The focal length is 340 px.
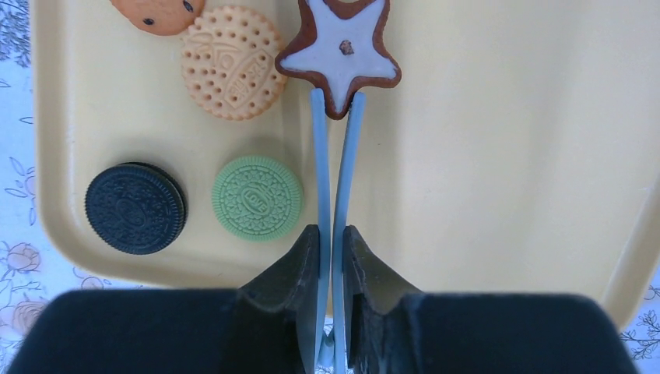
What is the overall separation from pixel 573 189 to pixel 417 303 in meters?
0.178

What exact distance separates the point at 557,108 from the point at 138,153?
20.6cm

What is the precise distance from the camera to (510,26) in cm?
15.1

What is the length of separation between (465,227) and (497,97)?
2.60 inches

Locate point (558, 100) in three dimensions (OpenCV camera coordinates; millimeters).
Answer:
(107, -43, 159)

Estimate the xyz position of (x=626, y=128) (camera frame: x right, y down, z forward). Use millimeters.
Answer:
(142, -30, 162)

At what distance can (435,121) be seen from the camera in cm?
16.2

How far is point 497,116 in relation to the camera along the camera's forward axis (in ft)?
0.528

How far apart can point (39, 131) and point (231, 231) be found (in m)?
0.101

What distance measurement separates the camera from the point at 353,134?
0.132 metres

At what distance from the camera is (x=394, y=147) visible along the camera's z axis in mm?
165

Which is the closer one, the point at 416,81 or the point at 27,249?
the point at 416,81

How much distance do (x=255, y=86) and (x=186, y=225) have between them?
82mm

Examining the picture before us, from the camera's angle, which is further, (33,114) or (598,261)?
(598,261)

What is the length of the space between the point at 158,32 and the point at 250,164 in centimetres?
7.1

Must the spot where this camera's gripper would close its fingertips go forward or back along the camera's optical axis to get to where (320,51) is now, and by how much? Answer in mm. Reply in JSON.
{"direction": "back", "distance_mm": 24}

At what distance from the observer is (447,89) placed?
0.519ft

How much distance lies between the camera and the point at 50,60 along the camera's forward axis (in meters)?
0.152

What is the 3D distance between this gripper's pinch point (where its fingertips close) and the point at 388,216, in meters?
0.039

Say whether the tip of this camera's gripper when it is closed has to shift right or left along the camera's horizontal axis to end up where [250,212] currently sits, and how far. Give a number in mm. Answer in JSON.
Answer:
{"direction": "left", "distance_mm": 40}

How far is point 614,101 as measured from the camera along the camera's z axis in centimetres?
15.9

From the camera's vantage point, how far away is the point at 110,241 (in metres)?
0.166

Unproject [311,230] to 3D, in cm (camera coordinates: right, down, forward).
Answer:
(-0.8, 1.5, 13.3)

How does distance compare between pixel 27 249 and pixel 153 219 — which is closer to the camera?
pixel 153 219

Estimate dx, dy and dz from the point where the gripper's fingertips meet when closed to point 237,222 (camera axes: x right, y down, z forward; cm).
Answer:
(-4.7, -0.3, 1.9)
